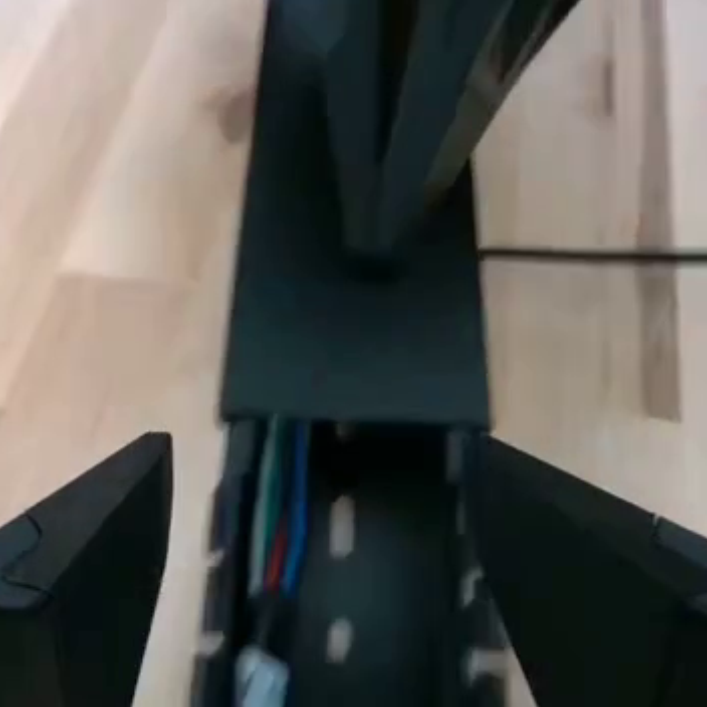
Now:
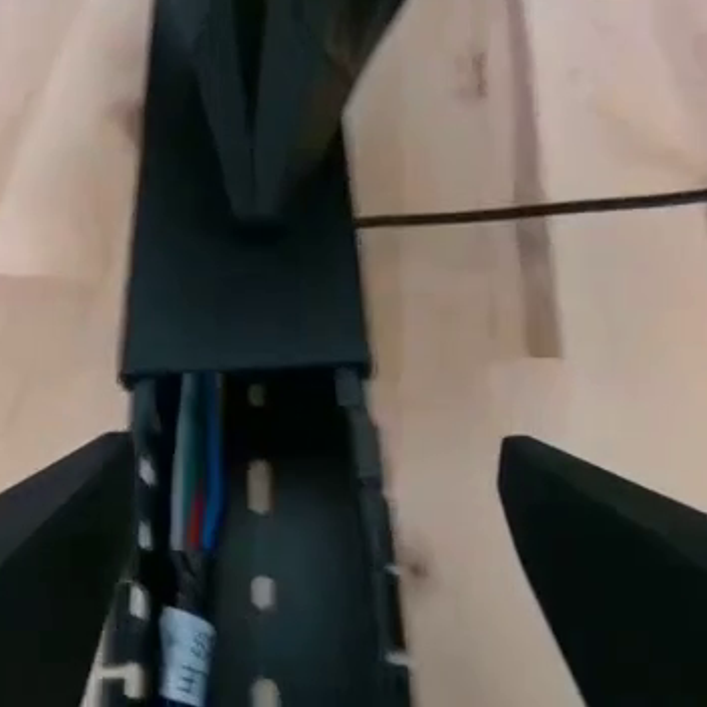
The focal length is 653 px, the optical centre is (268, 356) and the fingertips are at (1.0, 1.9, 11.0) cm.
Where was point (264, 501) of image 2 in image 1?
[347, 542]
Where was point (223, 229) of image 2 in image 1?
[336, 258]
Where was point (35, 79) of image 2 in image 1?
[131, 61]
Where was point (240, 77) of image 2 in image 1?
[376, 105]
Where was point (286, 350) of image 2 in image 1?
[397, 403]
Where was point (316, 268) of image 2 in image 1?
[435, 316]
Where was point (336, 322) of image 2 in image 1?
[455, 378]
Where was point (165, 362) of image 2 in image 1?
[267, 404]
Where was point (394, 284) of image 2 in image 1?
[503, 324]
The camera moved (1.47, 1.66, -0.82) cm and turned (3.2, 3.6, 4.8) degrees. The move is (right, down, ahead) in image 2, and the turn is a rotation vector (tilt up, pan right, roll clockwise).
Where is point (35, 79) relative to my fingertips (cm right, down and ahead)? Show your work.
Same point in image 1: (131, 61)
Lens distortion: small
Without the rotation = (131, 61) rotated by (-3.2, -3.6, -4.8) degrees = (69, 113)
Disparity in x = 69 − 35 = 34 px
Pixels from centre = 69 − 268 = -199 px
Depth = (focal length × move right − pixels from centre × move ahead) / disparity = (653 × 1.47 − (-199) × (-0.82)) / 34 = (959.91 − 163.18) / 34 = 796.73 / 34 = 23.4 cm
Right of the camera ≈ -8.5 cm
Down from the camera ≈ -10.0 cm
From the fingertips = (right, down, depth) − fingertips = (-8.5, -10.0, 23.4) − (1.0, 1.9, 11.0) = (-9.5, -11.9, 12.4) cm
Between the fingers? no
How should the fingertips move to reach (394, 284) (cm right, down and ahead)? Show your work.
Same point in image 1: (503, 324)
Lens distortion: small
Without the rotation = (503, 324) rotated by (-3.2, -3.6, -4.8) degrees = (455, 343)
Disparity in x = 455 − 394 = 61 px
Pixels from centre = 455 − 268 = 187 px
Depth = (focal length × move right − pixels from centre × move ahead) / disparity = (653 × 1.47 − 187 × (-0.82)) / 61 = (959.91 − (-153.34)) / 61 = 1113.25 / 61 = 18.2 cm
Right of the camera = (x − centre x) × depth / focal length = (394 − 268) × 18.2 / 653 = 3.5 cm
Down from the camera = (y − centre y) × depth / focal length = (284 − 356) × 18.2 / 653 = -2.0 cm
From the fingertips = (right, down, depth) − fingertips = (3.5, -2.0, 18.2) − (1.0, 1.9, 11.0) = (2.5, -3.9, 7.2) cm
Between the fingers? no
